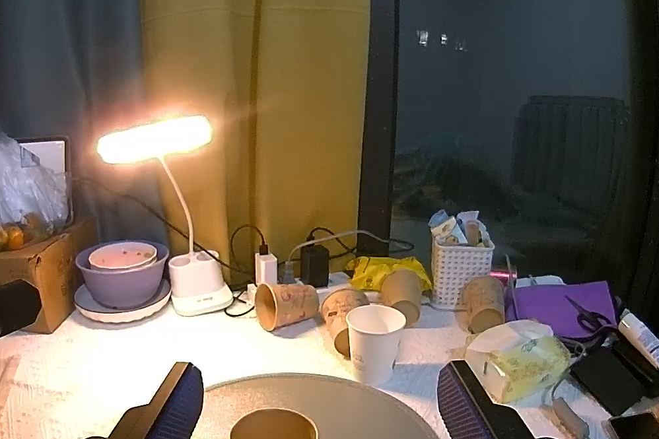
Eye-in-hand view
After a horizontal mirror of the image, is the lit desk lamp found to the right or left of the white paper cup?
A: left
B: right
B

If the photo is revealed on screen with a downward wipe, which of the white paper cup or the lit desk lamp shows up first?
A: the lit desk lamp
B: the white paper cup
A

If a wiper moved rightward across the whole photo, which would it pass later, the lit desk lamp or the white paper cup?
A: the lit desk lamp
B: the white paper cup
B

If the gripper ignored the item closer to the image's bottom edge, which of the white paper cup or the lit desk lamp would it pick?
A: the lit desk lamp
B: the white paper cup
A

